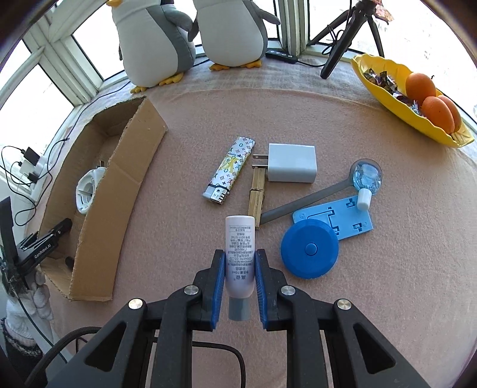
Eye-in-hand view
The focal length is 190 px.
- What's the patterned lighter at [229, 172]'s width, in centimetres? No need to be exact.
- Somewhere near 2 centimetres.
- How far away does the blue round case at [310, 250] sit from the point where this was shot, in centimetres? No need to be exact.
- 14 centimetres from the camera.
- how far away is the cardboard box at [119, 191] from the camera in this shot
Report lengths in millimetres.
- About 171 millimetres from the camera.
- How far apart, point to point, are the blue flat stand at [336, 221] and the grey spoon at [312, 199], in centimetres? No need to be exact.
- They're about 3 centimetres apart.
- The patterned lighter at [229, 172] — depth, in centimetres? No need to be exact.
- Roughly 18 centimetres from the viewpoint.
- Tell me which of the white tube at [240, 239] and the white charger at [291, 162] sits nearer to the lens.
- The white tube is the nearer one.
